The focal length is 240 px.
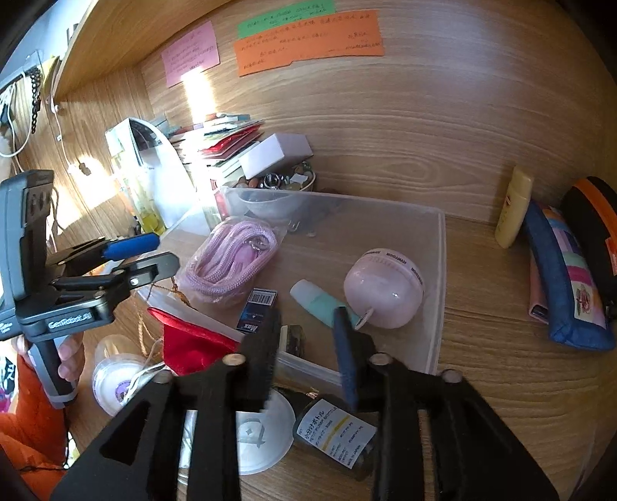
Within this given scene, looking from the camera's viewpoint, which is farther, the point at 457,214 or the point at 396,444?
the point at 457,214

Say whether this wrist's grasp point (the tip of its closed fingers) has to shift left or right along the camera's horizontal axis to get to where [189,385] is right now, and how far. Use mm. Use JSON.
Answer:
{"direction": "left", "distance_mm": 41}

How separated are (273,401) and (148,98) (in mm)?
577

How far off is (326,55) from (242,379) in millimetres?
324

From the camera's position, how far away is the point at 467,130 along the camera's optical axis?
0.204 m

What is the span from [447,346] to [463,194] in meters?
0.205

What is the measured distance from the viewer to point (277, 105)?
0.289 m

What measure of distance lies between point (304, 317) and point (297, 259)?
78 mm

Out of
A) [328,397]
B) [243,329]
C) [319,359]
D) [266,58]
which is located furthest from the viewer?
[266,58]

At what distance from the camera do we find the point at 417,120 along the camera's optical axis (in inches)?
9.00

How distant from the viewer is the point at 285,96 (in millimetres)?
276

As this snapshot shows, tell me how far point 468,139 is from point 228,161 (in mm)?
306

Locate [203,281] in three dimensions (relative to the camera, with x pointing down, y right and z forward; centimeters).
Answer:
(2.5, -10.0, 21.9)

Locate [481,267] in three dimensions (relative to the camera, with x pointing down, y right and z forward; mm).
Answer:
(12, 197, 215)

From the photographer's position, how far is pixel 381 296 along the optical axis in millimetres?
158

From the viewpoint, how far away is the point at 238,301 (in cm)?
23.4

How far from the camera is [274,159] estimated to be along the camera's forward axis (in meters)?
0.271

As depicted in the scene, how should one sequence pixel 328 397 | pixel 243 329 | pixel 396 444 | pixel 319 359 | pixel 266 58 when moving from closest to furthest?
pixel 396 444, pixel 328 397, pixel 319 359, pixel 243 329, pixel 266 58

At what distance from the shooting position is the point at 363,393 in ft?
0.213

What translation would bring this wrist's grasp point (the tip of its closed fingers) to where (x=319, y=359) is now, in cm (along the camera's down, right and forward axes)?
(4.7, 1.0, 5.0)

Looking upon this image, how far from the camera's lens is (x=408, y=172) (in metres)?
0.279

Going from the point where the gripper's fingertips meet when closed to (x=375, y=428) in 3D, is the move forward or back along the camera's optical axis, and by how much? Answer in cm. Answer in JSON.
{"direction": "back", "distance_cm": 3.2}

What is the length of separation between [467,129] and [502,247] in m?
0.152

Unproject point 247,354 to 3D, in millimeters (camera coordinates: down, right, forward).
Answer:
(36, -22, 81)

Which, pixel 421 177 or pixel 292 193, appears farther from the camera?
pixel 421 177

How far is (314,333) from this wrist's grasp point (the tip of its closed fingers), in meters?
0.074
